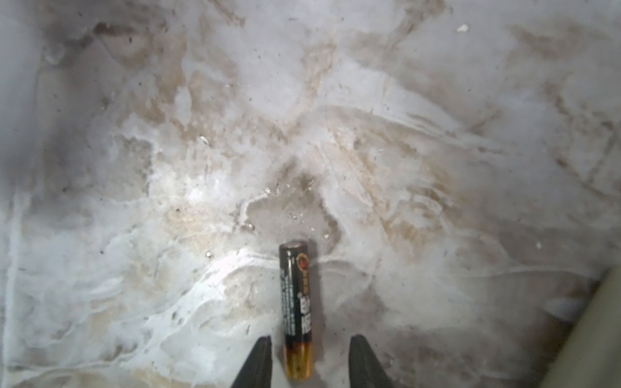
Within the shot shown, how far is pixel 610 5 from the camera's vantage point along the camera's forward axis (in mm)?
94

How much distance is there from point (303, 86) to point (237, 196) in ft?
0.149

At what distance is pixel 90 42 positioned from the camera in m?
0.106

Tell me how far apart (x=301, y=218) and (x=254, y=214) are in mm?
18

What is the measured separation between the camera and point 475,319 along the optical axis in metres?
0.100

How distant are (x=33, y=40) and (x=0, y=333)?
0.362ft

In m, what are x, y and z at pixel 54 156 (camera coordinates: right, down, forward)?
(-0.100, -0.014, 0.108)

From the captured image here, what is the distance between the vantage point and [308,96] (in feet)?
0.333

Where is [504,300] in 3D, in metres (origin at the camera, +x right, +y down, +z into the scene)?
(0.070, 0.036, 0.099)

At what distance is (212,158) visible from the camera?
10.4 cm

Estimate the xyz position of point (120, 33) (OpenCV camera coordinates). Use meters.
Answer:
(-0.072, -0.057, 0.105)

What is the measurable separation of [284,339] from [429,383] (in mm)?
55

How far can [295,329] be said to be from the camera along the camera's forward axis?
99 mm

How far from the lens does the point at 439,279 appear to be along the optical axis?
0.100 meters

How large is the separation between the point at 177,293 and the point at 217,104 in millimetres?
69

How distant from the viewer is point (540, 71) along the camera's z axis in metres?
0.096

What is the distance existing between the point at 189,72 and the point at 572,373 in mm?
165

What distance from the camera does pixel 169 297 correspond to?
0.107 meters
